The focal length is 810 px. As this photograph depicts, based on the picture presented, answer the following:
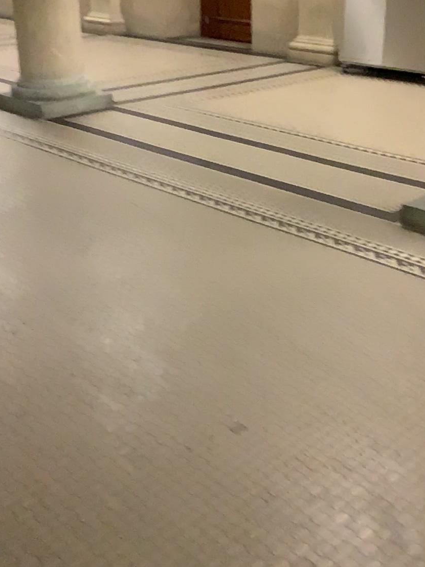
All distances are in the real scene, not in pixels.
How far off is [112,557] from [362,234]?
8.16 feet

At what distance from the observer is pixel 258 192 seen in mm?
4766

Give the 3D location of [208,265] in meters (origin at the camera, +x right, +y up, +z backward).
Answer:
(-0.02, 0.09, -3.78)

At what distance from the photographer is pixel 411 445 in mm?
2470

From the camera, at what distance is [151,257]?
12.7 feet

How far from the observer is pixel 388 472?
2.36 meters

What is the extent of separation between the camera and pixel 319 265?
3.78 metres

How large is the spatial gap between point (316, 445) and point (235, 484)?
0.98 ft

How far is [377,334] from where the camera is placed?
313 cm

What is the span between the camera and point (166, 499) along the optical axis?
2268 millimetres

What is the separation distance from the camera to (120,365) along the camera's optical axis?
2942mm

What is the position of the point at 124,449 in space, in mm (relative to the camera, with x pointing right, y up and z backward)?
(-260, -488, -2475)

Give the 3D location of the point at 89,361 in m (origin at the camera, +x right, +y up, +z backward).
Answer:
(-0.44, -0.28, -2.97)

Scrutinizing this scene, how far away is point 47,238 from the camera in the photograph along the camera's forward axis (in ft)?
13.4
